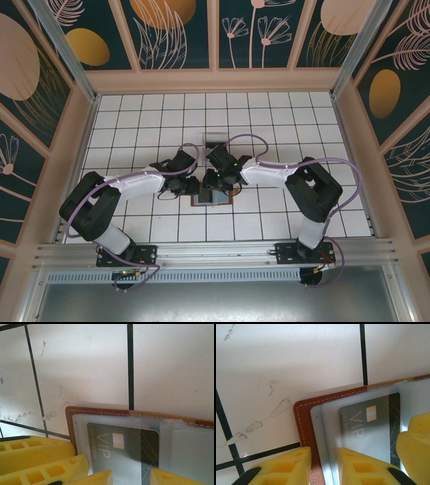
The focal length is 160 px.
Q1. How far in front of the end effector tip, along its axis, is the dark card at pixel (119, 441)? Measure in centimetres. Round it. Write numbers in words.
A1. two centimetres

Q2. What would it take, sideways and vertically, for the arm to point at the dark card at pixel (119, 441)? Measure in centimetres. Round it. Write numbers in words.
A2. left by one centimetre, up by one centimetre

